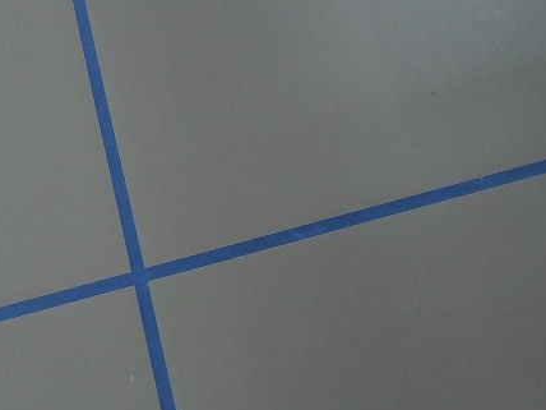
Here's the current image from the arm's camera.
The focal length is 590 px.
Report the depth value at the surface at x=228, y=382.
42.2 centimetres
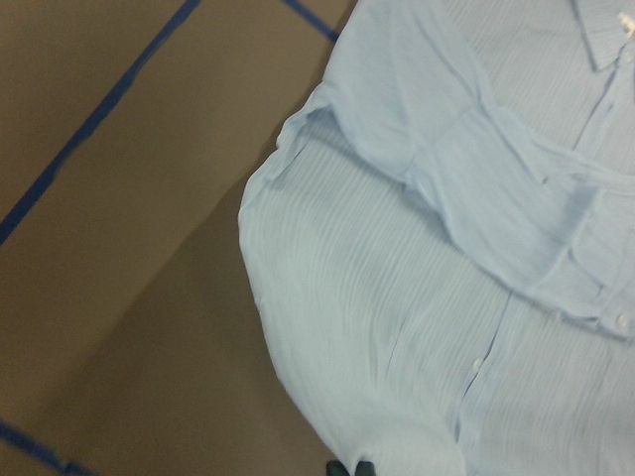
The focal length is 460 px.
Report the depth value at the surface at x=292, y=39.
41.2 centimetres
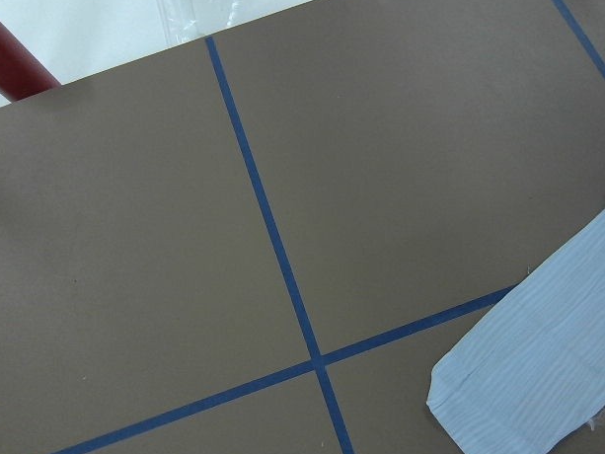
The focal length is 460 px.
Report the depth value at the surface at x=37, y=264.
48.8 centimetres
